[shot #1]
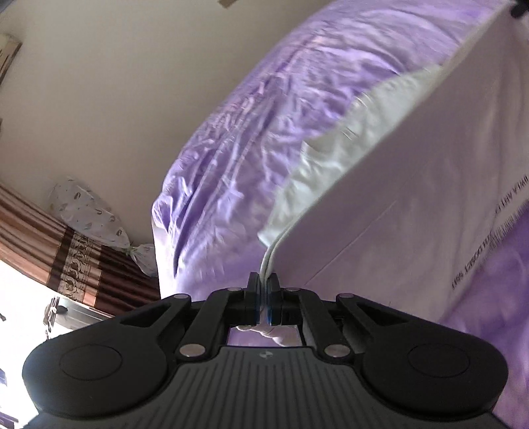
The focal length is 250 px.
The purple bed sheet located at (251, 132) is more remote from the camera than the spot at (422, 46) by 29.2 cm.
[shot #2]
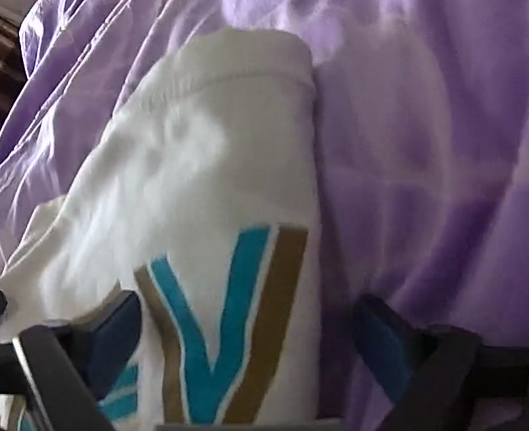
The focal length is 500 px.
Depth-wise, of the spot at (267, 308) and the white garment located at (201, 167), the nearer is the spot at (267, 308).
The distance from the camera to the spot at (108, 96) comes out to 32.9 cm.
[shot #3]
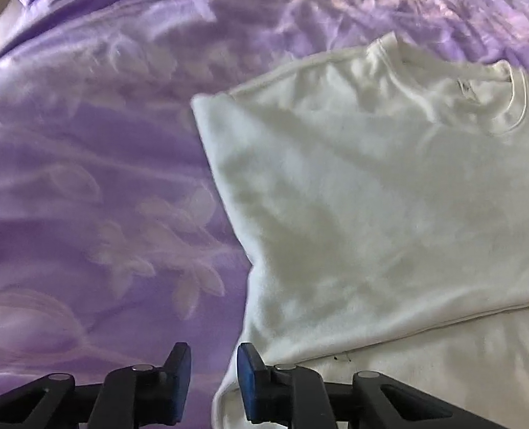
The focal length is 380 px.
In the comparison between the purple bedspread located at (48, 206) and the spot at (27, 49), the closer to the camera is the purple bedspread located at (48, 206).
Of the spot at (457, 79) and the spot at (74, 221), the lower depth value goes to the spot at (74, 221).
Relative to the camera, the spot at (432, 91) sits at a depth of 32.8 cm.
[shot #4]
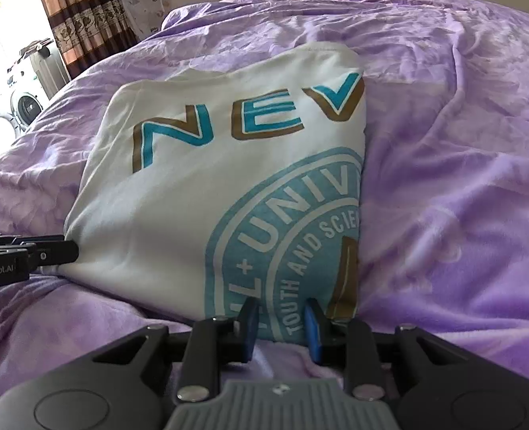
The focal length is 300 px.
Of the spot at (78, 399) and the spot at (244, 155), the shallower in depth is the spot at (78, 399).
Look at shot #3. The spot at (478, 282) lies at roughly 23.0 cm from the camera.
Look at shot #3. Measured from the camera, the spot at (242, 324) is 20.6 cm away.
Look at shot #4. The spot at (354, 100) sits 22.2 cm from the camera.
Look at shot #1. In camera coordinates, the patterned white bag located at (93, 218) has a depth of 150.1 cm.
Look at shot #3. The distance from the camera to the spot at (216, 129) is 28.0 cm.
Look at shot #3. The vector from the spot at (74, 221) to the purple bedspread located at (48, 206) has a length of 2.3 cm.
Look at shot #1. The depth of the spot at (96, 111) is 131.0 cm.
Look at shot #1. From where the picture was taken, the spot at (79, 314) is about 138.6 cm away.
